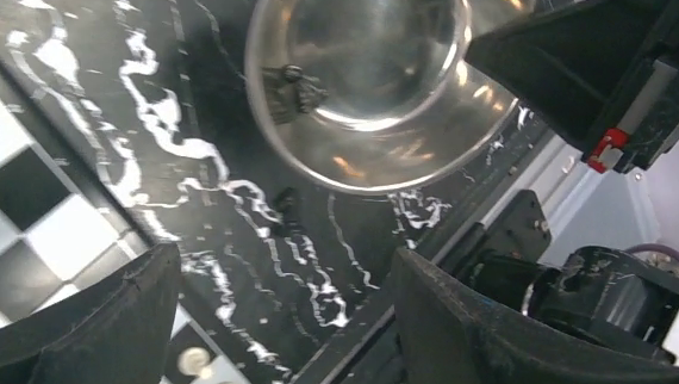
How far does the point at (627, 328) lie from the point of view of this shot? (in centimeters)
~34.5 centimeters.
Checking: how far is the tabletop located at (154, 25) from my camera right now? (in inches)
~10.9 inches.
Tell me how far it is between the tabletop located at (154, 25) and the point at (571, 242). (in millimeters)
~467 millimeters.
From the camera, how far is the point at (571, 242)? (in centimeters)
~56.1 centimeters.
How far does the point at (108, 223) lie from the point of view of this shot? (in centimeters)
~25.6 centimeters.
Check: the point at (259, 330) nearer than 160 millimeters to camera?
No.
